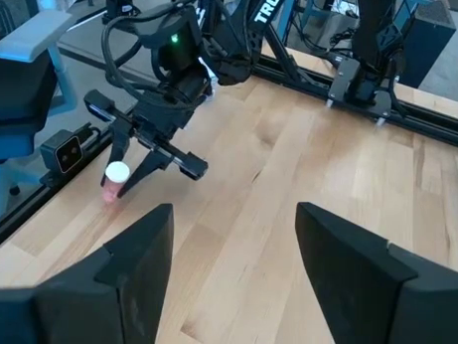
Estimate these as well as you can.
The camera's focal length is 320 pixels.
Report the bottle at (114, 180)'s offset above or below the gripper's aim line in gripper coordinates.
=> down by 10.1cm
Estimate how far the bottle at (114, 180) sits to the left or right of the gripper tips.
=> left by 12.6cm
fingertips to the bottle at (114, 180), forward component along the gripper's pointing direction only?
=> 26.6cm
